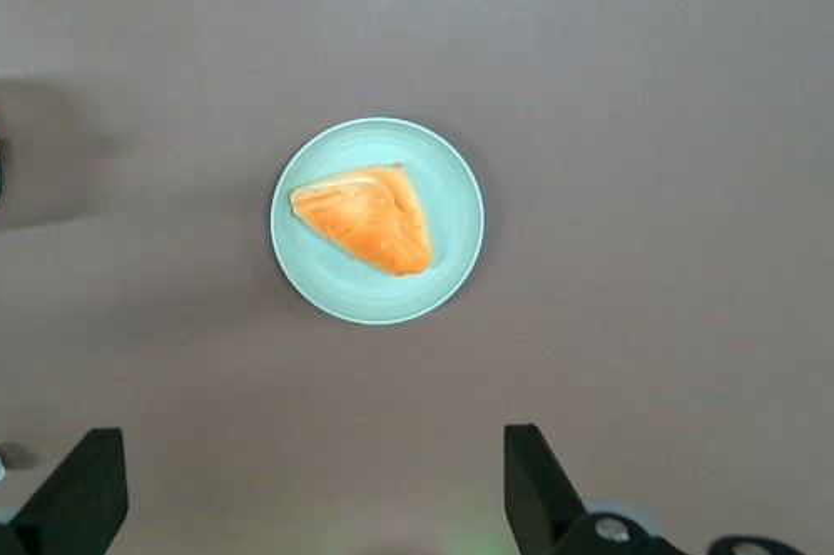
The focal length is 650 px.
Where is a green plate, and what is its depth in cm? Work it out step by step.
Location: (345, 286)
Edge pixels: (271, 220), (483, 220)
Apparent size = 483 - 271 = 212 px
Physical size: about 20.0 cm
Depth = focal length * physical size / apparent size = 650 * 20.0 / 212 = 61.3 cm
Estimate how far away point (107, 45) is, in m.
0.59
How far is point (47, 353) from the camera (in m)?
0.66
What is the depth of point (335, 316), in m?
0.65
